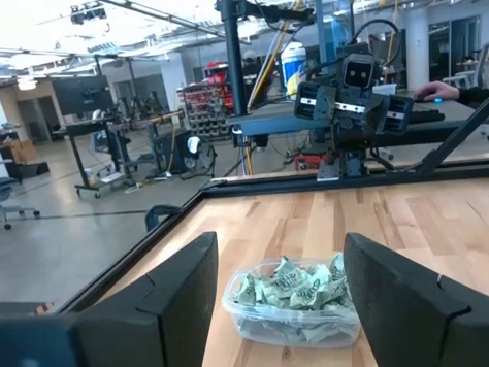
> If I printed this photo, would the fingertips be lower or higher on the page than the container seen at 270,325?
higher
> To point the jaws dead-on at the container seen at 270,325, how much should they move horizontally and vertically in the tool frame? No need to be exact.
right 1 cm and down 16 cm
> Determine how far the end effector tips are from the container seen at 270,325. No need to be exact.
approx. 22 cm
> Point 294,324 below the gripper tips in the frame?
yes
